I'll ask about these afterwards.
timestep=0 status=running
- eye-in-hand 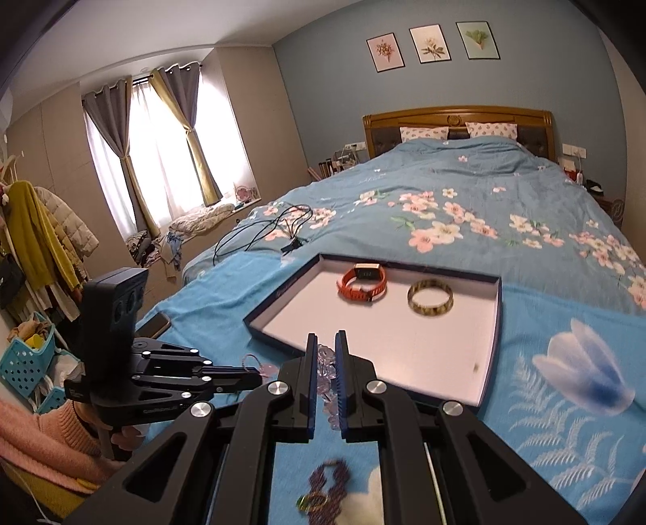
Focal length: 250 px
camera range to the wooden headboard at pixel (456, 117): 1.54 m
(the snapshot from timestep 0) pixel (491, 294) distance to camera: 0.27 m
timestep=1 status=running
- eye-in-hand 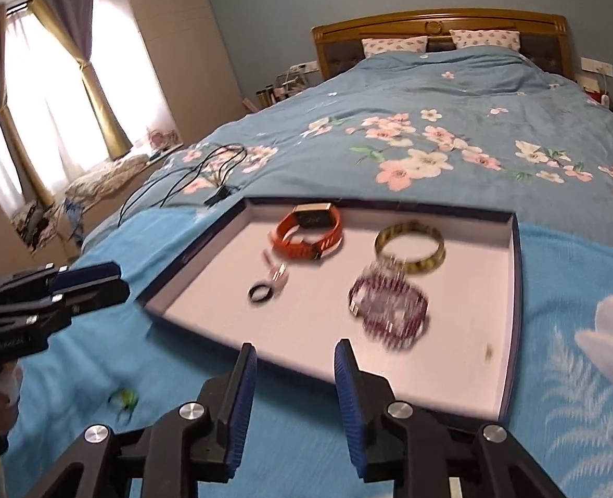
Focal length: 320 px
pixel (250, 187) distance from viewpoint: 0.65 m
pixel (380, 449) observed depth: 0.07 m
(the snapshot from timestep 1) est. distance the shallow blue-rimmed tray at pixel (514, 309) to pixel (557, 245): 0.11 m
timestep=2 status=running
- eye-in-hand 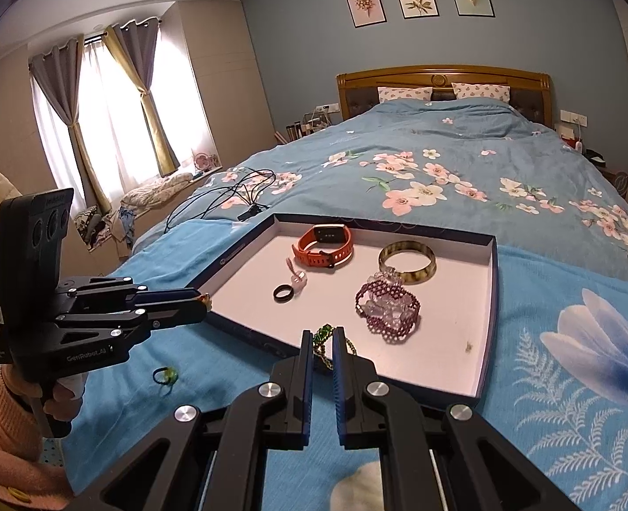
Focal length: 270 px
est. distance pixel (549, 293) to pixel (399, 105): 1.90 m
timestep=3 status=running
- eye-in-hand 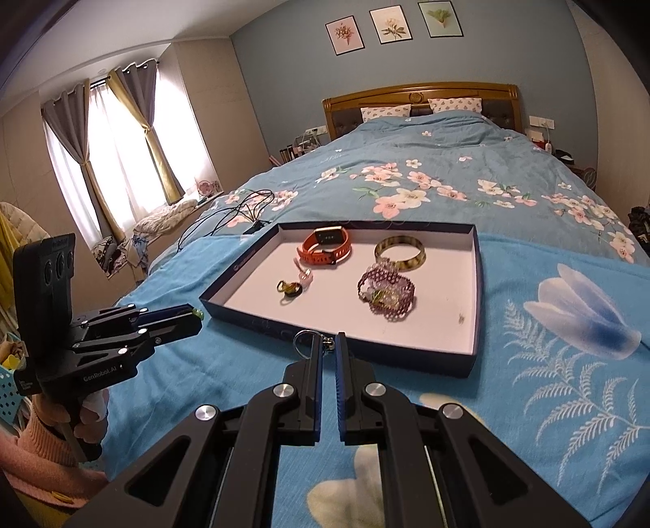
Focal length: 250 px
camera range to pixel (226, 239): 0.50 m
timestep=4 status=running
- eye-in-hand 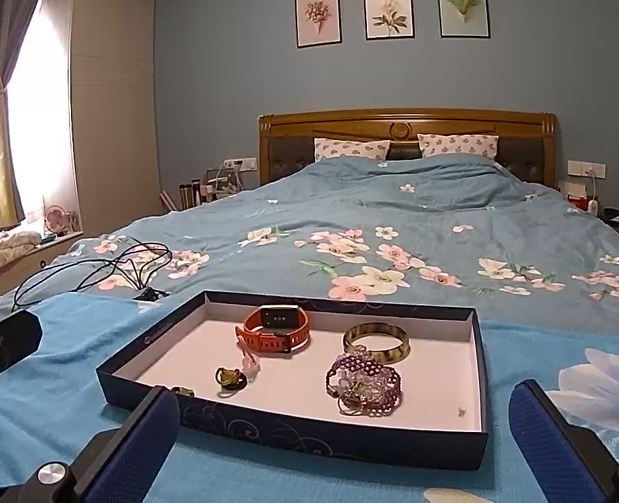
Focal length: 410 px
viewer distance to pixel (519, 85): 2.01 m
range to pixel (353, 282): 0.68 m
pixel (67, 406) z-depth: 0.29 m
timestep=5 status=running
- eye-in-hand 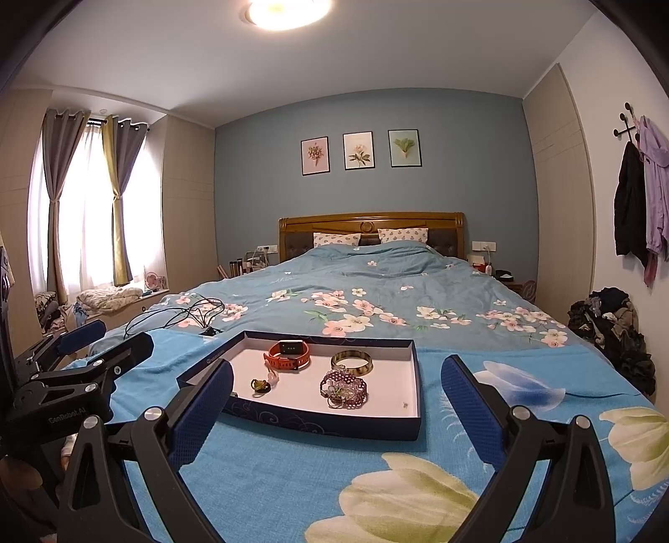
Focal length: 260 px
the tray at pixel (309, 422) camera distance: 0.24 m
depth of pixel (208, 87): 1.63 m
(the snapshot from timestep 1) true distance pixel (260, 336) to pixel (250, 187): 0.46 m
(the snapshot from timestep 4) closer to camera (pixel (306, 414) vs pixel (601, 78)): pixel (306, 414)
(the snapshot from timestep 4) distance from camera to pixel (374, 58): 2.27 m
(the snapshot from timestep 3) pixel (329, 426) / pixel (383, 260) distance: 0.19 m
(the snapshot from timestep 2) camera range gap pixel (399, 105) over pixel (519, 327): 1.49 m
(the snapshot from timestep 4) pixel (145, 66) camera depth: 2.72 m
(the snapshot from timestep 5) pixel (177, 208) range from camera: 2.26 m
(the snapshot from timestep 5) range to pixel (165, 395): 0.28 m
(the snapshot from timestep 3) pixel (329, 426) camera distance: 0.16 m
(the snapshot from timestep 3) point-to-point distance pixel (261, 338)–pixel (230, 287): 0.11 m
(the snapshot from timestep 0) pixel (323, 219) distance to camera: 0.99 m
